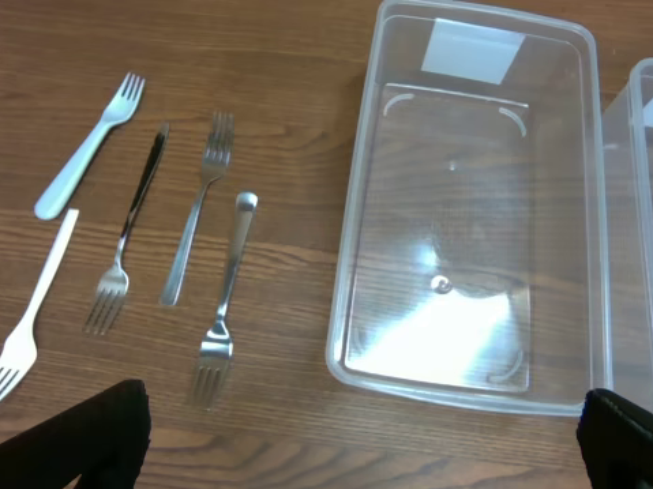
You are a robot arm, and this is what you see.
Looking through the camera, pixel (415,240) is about 40.0 cm away.
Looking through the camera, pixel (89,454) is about 8.0 cm away.
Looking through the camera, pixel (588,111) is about 34.1 cm away.
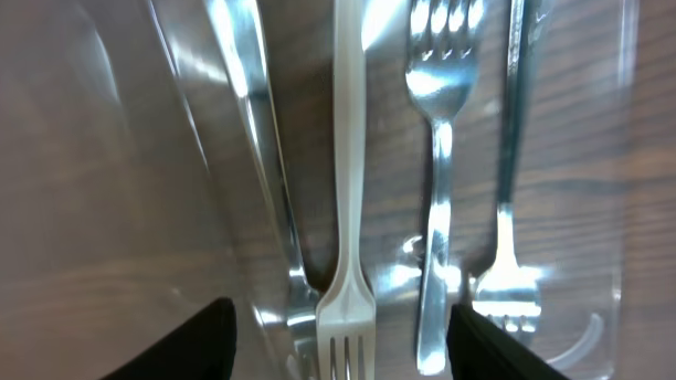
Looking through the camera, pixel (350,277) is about 15.9 cm away.
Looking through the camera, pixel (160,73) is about 13.4 cm away.
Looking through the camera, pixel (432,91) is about 13.1 cm away.
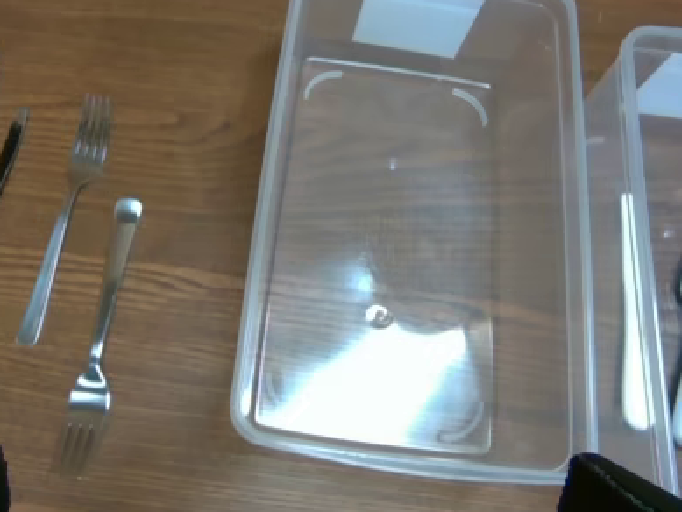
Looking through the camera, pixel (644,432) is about 39.7 cm away.
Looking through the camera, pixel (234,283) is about 38.7 cm away.
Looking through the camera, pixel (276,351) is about 37.7 cm away.
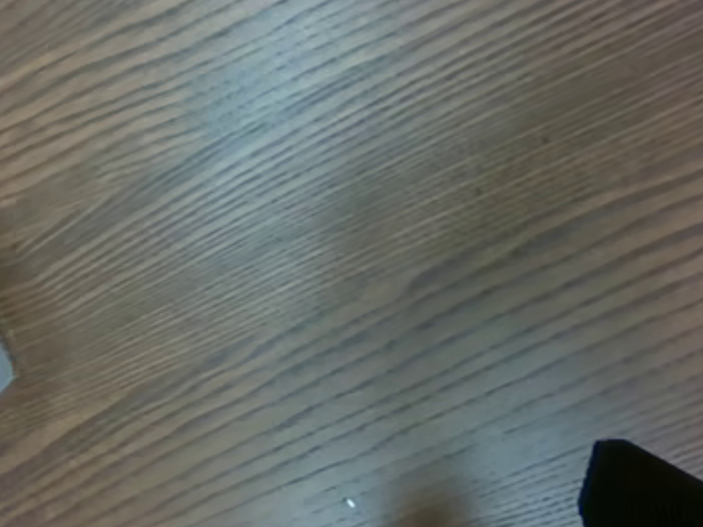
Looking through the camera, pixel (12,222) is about 29.7 cm away.
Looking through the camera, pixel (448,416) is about 31.0 cm away.
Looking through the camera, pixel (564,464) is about 31.2 cm away.
